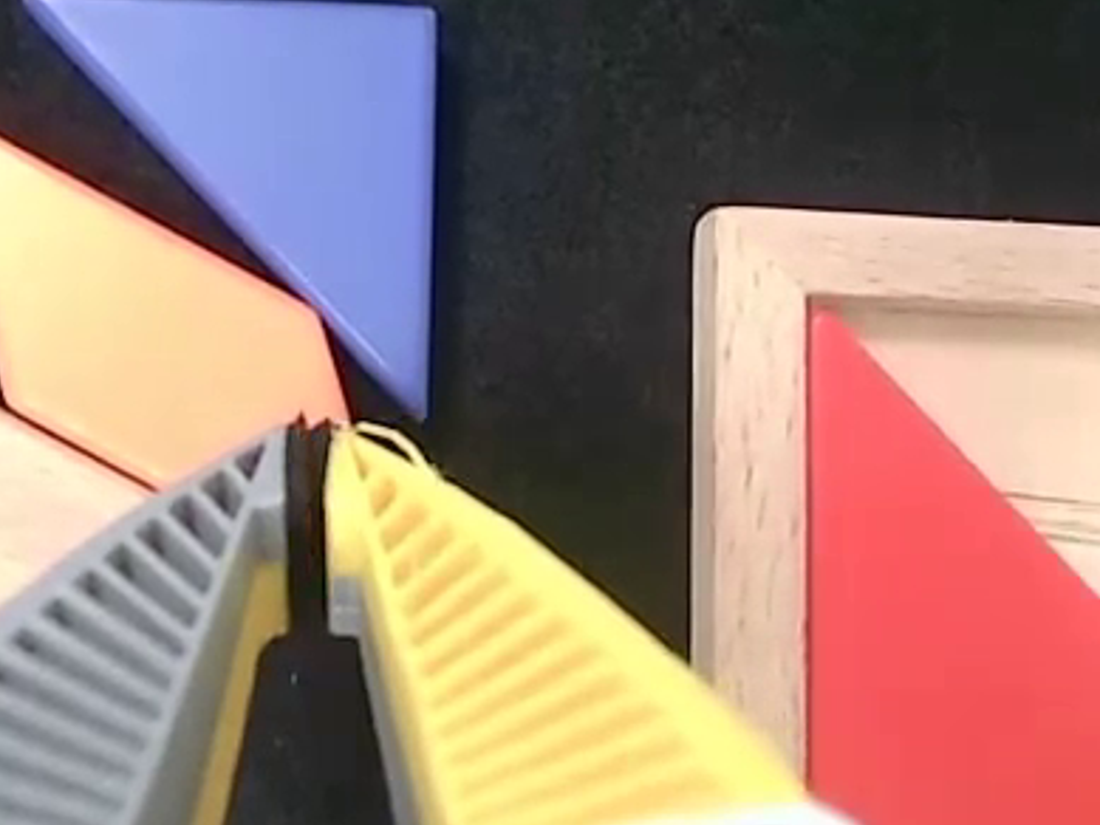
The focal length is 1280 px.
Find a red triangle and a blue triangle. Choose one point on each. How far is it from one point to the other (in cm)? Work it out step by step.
Red triangle: at (1033, 769), depth: about 13.3 cm
Blue triangle: at (292, 105), depth: about 14.5 cm
Difference across the image: about 10.4 cm
Depth difference = 14.5 - 13.3 = 1.2 cm
Straight-line distance = sqrt(difference across the image^2 + depth difference^2) = sqrt(10.4^2 + 1.2^2) = 10.5 cm
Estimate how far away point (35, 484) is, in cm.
13.8
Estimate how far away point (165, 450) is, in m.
0.14
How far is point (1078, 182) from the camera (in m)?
0.16
